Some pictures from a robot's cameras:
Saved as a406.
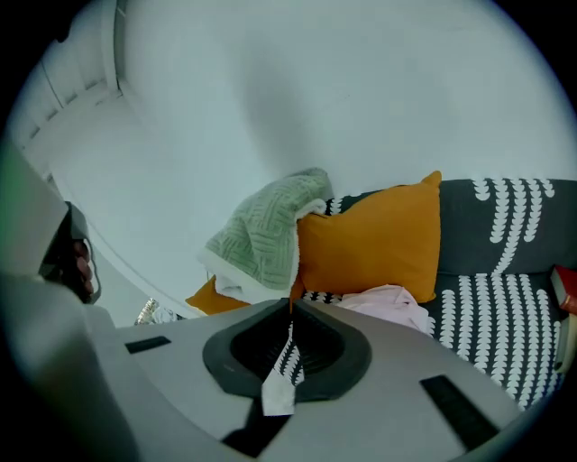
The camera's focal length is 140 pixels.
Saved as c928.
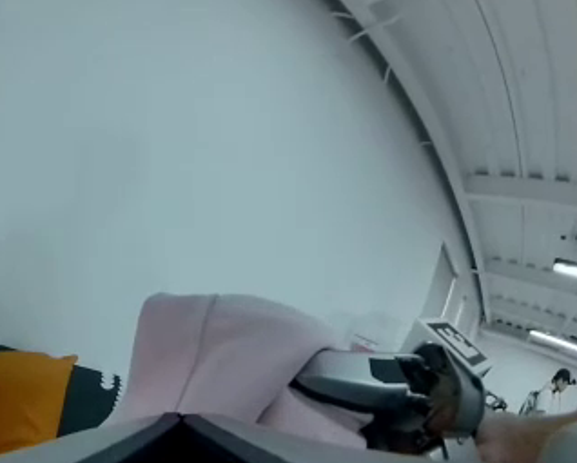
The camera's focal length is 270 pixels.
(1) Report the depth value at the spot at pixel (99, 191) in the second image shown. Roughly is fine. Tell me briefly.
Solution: Maybe 28 inches.
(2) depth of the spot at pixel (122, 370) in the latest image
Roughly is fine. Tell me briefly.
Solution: Maybe 29 inches.
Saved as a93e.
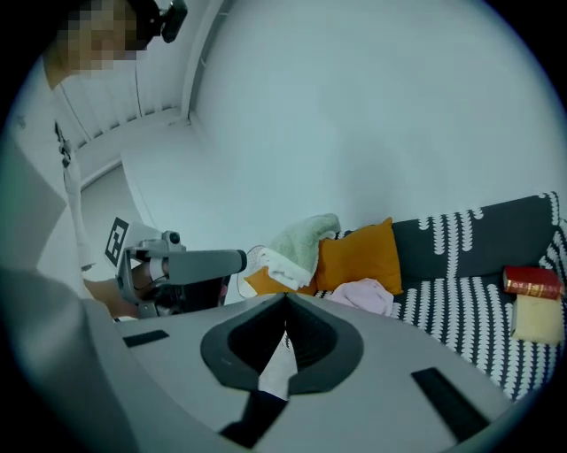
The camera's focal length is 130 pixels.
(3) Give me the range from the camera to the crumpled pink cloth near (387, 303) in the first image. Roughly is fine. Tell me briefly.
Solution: 11 inches.
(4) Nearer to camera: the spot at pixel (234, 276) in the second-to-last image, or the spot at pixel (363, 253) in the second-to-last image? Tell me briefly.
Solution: The spot at pixel (234, 276) in the second-to-last image, it seems.
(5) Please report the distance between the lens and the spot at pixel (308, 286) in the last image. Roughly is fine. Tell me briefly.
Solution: It's about 31 inches away.
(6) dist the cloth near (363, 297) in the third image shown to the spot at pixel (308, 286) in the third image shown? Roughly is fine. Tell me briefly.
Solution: ~14 inches
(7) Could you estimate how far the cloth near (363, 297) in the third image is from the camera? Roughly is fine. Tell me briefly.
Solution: I'd say 19 inches.
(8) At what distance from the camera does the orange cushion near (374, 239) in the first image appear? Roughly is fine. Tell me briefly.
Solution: Depth: 12 inches.
